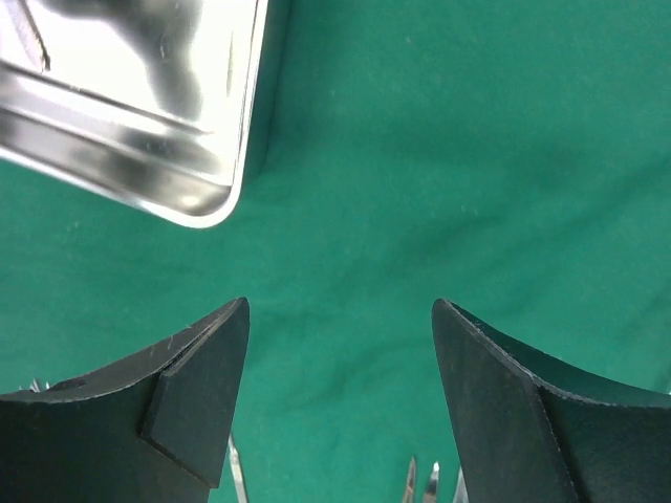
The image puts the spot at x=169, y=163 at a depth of 24.9 cm.
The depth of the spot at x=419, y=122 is 20.5 cm.
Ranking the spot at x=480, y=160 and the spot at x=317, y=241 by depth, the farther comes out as the spot at x=317, y=241.
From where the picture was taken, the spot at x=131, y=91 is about 23.6 cm away.
